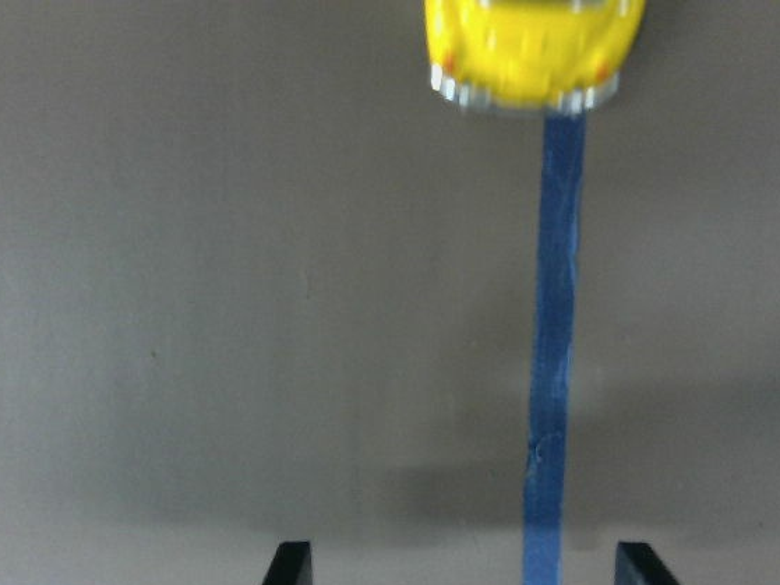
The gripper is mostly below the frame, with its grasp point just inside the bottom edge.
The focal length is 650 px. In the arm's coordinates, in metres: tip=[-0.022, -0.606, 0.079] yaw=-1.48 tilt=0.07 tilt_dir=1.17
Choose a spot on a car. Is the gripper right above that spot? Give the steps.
Car: at (549, 56)
Spot straight below the gripper: (460, 536)
Gap right in the picture ~ 0.021 m
Gap up in the picture ~ 0.120 m
Picture right, in the arm's axes = (cos(yaw), sin(yaw)) = (cos(-1.48), sin(-1.48)) = (0.091, -0.996)
Picture up, in the arm's axes = (-sin(yaw), cos(yaw)) = (0.996, 0.091)
Move = gap right * picture right + gap up * picture up = 0.021 * (0.091, -0.996) + 0.120 * (0.996, 0.091) = (0.121, -0.010) m
New position = tip + move = (-0.022, -0.606) + (0.121, -0.010) = (0.099, -0.616) m
Length of the move = sqrt(0.121**2 + (-0.010)**2) = 0.121 m
Lined up (within 0.02 m)? 0.121 >= 0.02, so no
